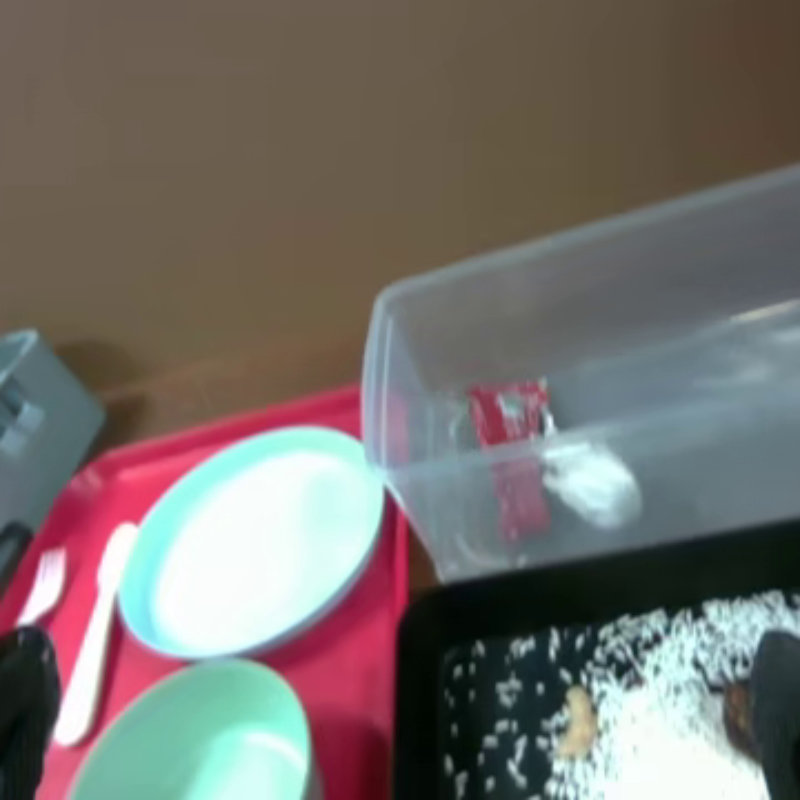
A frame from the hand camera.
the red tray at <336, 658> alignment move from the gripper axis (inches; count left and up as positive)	(1.4, -8.6)
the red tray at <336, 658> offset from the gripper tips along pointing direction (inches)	8.8
